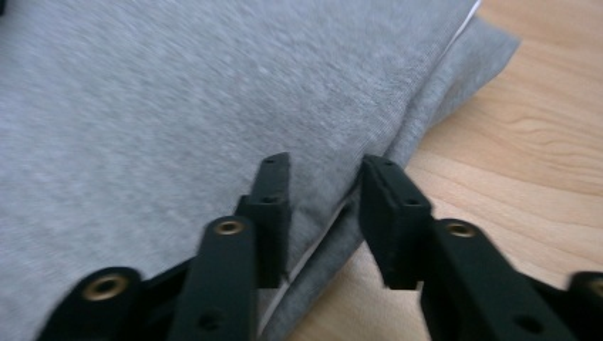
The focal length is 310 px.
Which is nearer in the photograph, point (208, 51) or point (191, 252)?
point (191, 252)

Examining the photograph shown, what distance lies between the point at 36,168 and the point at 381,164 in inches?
4.59

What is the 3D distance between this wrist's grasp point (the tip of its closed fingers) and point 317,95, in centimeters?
3.7

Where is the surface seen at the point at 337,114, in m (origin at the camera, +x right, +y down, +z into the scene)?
(0.014, -0.021, 0.117)

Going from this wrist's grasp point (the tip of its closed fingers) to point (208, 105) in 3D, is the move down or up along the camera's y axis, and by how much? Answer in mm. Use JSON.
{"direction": "up", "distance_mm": 31}

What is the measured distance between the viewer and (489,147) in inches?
5.84

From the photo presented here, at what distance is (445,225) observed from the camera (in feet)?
0.230

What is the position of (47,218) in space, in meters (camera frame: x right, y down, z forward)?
(-0.081, 0.015, 0.098)

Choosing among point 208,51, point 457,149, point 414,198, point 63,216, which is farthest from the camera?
point 457,149

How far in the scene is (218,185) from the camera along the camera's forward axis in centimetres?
10.3

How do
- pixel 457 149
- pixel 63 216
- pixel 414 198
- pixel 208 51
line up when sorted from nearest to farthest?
pixel 414 198 < pixel 63 216 < pixel 208 51 < pixel 457 149

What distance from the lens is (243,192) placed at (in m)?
0.101

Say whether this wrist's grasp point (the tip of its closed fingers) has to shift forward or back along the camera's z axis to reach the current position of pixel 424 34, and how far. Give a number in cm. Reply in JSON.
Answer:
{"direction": "forward", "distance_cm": 2.2}

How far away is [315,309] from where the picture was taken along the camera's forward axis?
109mm

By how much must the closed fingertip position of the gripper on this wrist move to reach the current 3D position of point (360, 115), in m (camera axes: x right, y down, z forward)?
(0.014, -0.027, 0.004)

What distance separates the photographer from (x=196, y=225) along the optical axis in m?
0.098

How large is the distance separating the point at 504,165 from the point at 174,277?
5.81 inches

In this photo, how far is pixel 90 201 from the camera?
0.101 m

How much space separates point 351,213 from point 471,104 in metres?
0.104

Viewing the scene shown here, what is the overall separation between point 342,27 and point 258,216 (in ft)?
0.322

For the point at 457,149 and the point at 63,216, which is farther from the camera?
the point at 457,149

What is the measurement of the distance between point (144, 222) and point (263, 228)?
48 mm

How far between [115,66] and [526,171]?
0.618 feet

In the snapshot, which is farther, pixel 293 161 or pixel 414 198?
pixel 293 161

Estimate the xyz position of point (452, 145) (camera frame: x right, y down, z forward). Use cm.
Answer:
(7.3, -1.2, 14.8)

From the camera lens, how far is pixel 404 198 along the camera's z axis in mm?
74

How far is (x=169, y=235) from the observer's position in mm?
96
